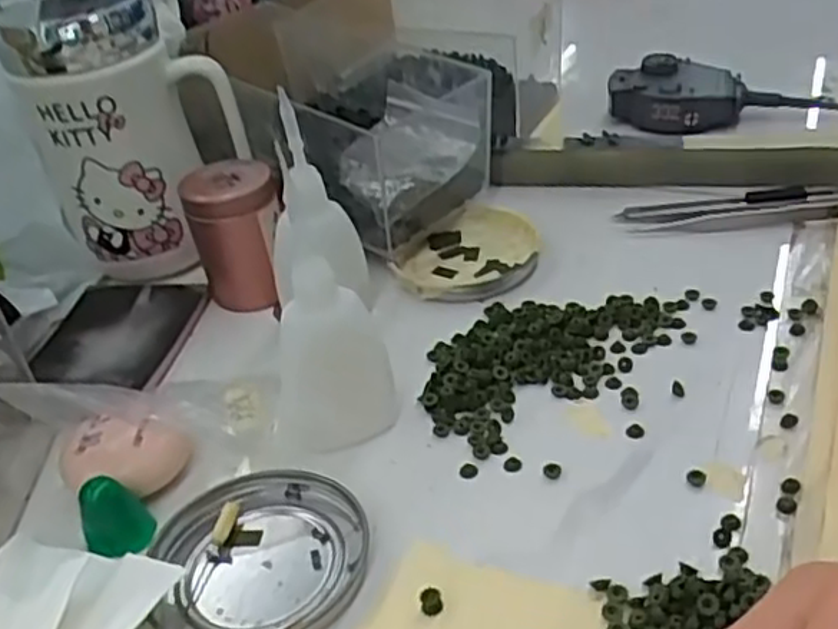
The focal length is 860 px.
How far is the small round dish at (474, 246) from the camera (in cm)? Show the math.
Edges: (389, 263), (537, 263)
Actual size ≈ 8.0 cm
Apparent size = 537 − 389 = 148 px
Distance = focal length × actual size ÷ apparent size = 860 × 8.0 ÷ 148 = 46.5 cm
